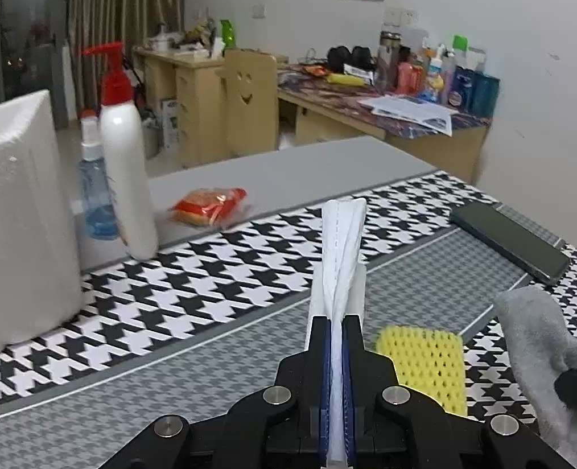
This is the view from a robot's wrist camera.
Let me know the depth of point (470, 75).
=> Roughly 37.6 in.
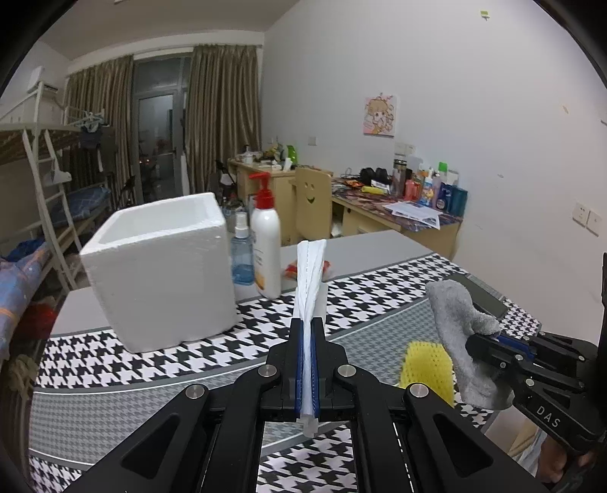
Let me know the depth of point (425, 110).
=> Roughly 40.1 in.
